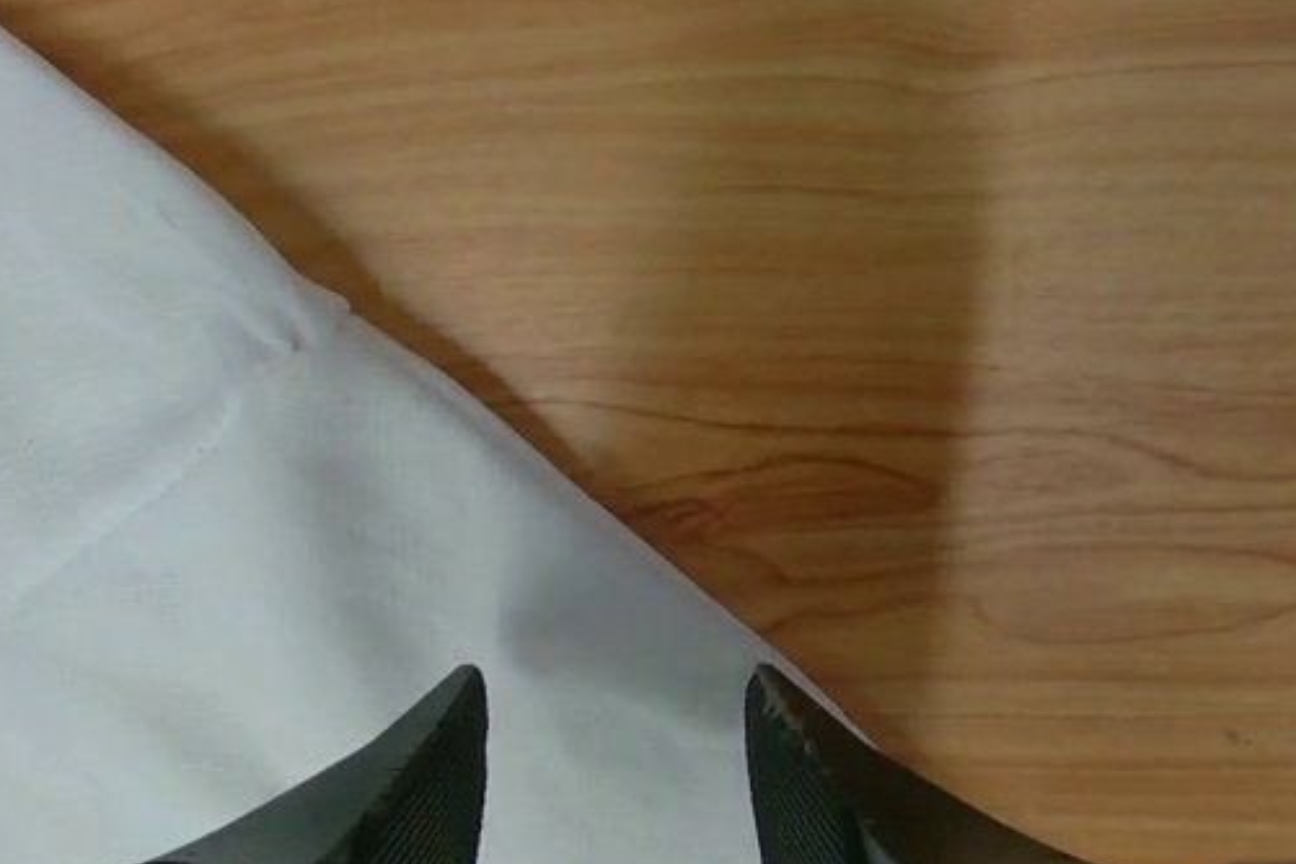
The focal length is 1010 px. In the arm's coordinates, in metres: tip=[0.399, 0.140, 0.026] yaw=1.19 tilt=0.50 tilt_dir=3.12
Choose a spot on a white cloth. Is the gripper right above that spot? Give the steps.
White cloth: at (156, 531)
Going straight down, the gripper lands at: (626, 676)
Gap right in the picture ≈ -0.076 m
Gap up in the picture ≈ 0.019 m
Picture right, in the arm's axes = (cos(yaw), sin(yaw)) = (cos(1.19), sin(1.19)) = (0.372, 0.928)
Picture up, in the arm's axes = (-sin(yaw), cos(yaw)) = (-0.928, 0.372)
Move = gap right · picture right + gap up · picture up = -0.076 · (0.372, 0.928) + 0.019 · (-0.928, 0.372) = (-0.046, -0.063) m
Goal = tip + move = (0.399, 0.140) + (-0.046, -0.063) = (0.353, 0.077) m
Distance to move = √((-0.046)² + (-0.063)²) = 0.078 m
Lined up (within 0.02 m)? 0.078 ≥ 0.02, so no
